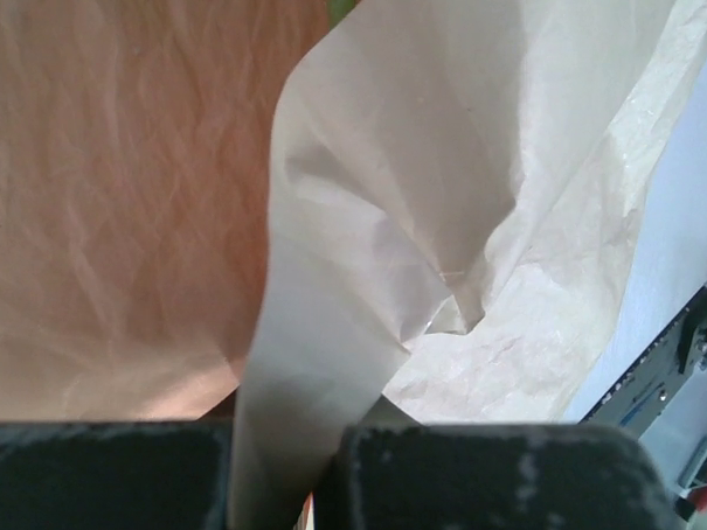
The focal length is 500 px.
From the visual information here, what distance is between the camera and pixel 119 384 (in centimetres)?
12.3

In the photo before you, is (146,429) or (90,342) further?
(90,342)

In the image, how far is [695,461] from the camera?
719 millimetres

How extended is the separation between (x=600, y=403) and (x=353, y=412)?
0.357 meters

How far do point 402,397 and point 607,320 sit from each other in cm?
16.4

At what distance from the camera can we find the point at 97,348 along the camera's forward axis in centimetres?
11.6

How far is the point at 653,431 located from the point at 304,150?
1.711 feet

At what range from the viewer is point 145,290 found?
118 mm

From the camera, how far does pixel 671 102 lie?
26.7cm

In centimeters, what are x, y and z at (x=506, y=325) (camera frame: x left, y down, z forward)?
(-7.0, 2.8, 23.7)

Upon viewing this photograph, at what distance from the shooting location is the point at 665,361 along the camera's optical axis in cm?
44.1

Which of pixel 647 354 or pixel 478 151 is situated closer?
pixel 478 151

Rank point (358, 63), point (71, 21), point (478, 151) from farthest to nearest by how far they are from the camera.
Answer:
point (478, 151) > point (358, 63) > point (71, 21)

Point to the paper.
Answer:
(365, 222)

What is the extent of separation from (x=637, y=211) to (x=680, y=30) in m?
0.087

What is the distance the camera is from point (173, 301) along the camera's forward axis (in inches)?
4.91

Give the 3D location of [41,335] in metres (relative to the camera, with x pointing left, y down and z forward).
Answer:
(0.070, 0.016, 0.106)

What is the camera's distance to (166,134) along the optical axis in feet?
0.355
